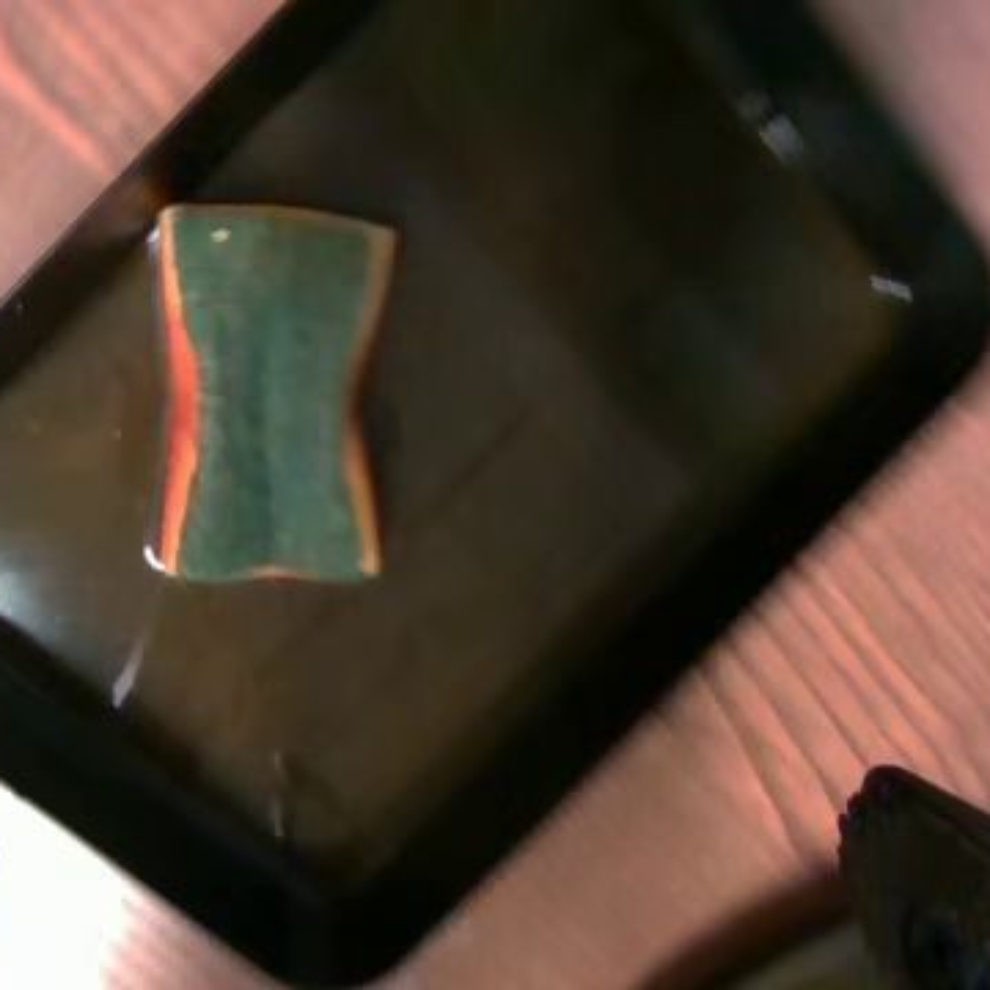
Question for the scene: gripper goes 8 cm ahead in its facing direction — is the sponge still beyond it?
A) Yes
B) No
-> A
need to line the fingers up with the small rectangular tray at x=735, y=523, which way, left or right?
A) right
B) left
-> A
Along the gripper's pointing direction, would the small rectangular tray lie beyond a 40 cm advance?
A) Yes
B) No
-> B
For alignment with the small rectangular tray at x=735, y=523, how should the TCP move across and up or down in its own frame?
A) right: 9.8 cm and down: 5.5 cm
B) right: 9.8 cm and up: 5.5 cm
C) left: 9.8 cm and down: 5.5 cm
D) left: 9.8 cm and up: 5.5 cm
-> A
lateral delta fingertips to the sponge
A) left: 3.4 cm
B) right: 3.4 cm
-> A
